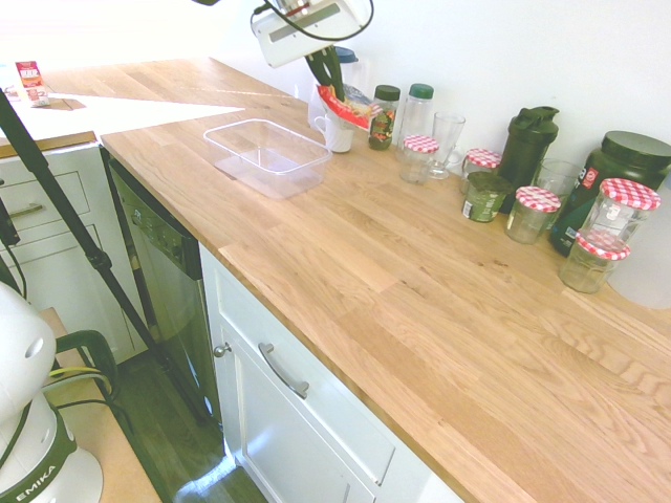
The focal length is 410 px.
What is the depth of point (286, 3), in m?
0.63
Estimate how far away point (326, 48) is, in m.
0.68
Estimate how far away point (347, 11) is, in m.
0.62
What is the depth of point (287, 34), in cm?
68.6
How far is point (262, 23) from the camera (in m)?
0.69
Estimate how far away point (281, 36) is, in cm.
69.3
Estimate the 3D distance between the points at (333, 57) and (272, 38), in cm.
11.1
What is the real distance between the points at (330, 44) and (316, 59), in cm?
3.5
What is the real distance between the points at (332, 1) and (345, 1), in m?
0.02
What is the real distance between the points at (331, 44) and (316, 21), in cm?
4.5
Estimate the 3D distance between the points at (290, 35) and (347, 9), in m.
0.11
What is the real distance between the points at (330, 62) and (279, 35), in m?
0.10
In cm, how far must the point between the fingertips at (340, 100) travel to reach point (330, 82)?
3.9
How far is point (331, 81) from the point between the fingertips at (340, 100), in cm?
4.1
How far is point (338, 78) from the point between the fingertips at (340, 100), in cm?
4.2
